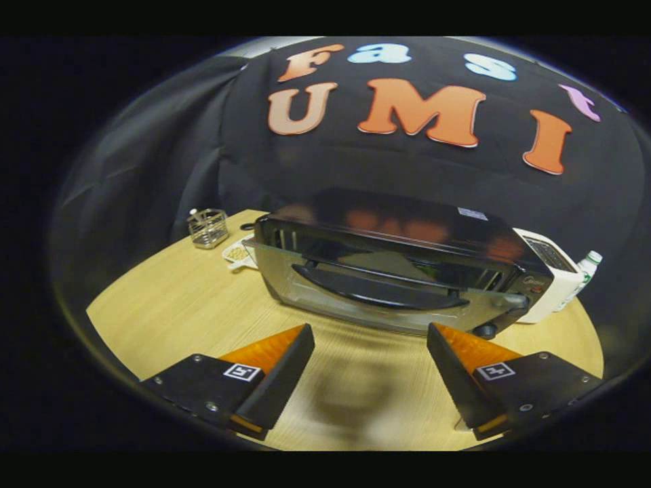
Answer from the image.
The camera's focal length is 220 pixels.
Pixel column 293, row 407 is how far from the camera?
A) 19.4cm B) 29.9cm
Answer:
A
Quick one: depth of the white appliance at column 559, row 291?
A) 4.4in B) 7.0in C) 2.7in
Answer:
B
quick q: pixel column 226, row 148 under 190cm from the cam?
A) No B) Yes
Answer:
B
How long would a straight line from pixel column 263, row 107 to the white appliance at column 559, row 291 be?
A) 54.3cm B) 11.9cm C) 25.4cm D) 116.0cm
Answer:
D
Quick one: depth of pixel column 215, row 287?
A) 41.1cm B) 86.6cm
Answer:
A
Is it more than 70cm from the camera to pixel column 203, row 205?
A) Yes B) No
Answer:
A
